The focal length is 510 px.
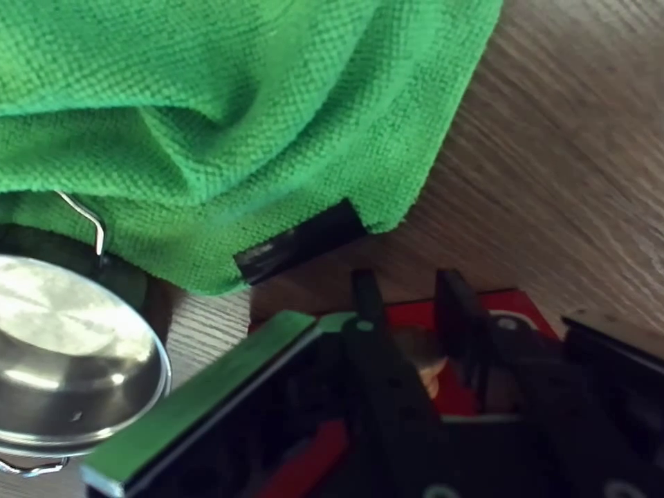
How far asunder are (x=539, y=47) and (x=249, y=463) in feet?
0.480

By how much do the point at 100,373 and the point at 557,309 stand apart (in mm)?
202

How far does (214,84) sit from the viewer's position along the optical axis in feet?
0.472

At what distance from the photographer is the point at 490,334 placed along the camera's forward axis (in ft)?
0.405

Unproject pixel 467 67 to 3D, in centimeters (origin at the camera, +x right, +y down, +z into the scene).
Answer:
(4.1, -5.6, 15.6)

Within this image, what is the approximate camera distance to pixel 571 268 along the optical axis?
8.30 inches

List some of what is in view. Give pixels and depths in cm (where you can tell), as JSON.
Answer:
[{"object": "steel pan", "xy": [43, 346], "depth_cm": 21.3}, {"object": "round wooden knob", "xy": [433, 377]}]

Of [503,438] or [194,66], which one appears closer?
[503,438]

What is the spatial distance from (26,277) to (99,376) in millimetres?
55

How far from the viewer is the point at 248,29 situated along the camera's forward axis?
0.147m

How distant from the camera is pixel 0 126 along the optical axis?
0.161 metres

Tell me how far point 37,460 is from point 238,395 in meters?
0.213

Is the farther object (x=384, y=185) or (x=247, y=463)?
(x=384, y=185)

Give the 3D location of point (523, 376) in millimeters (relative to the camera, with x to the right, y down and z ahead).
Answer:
(37, 25, 99)

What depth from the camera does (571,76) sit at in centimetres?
16.6

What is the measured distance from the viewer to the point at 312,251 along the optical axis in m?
0.188

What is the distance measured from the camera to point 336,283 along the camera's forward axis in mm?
207

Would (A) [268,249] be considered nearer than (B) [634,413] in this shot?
No
